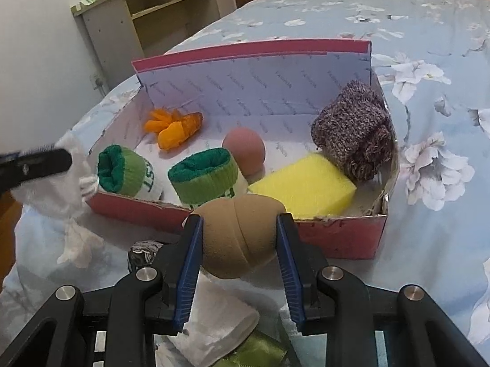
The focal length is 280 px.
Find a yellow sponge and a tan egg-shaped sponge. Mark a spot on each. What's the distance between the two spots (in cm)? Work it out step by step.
Yellow sponge: pixel (312, 189), depth ≈ 19.3 cm
Tan egg-shaped sponge: pixel (240, 225), depth ≈ 11.3 cm
Offset across the image ≈ 5.1 cm
Depth offset = 19.3 − 11.3 = 8.0 cm
Distance = √(offset across the image² + depth offset²) = √(5.1² + 8.0²) = 9.5 cm
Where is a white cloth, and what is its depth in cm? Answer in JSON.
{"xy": [219, 323], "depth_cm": 13.0}
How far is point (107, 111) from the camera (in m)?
0.433
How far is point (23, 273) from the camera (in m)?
0.210
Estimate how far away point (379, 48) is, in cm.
40.8
